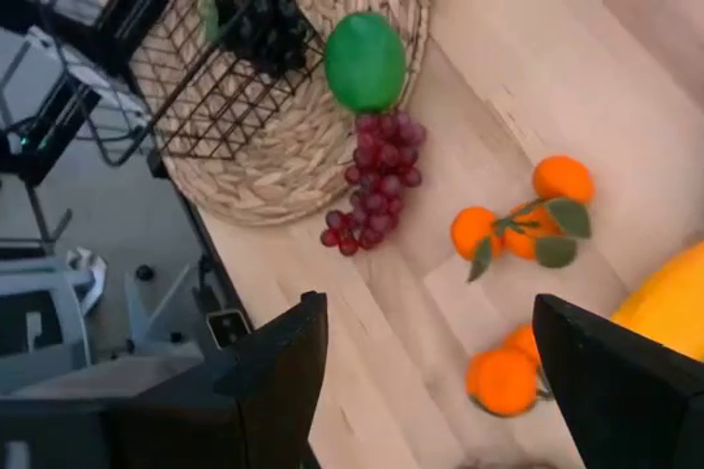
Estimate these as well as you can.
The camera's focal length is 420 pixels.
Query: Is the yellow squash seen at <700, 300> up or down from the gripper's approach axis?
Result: down
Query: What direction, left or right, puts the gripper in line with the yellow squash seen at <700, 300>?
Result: right
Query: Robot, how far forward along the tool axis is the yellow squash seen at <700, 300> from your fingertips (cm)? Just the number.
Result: 12.6
